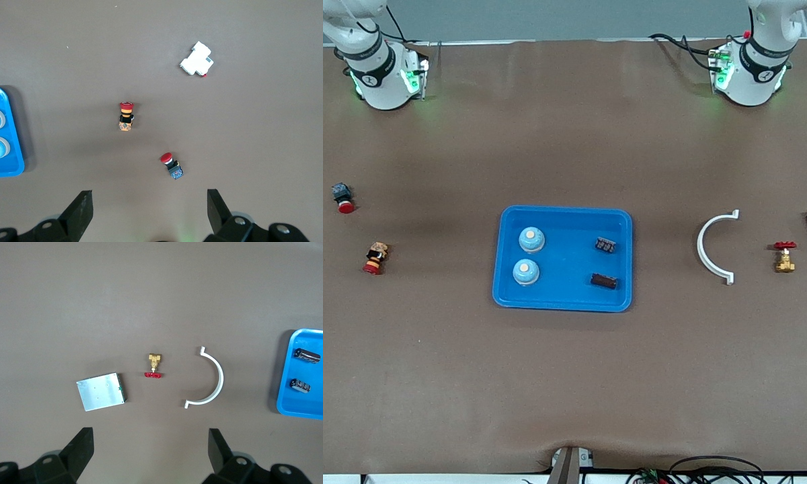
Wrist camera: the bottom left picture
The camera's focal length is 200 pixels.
Question: How much space is there between your fingertips and the brass valve at column 153, row 365?
A: 272 millimeters B: 171 millimeters C: 433 millimeters
Answer: C

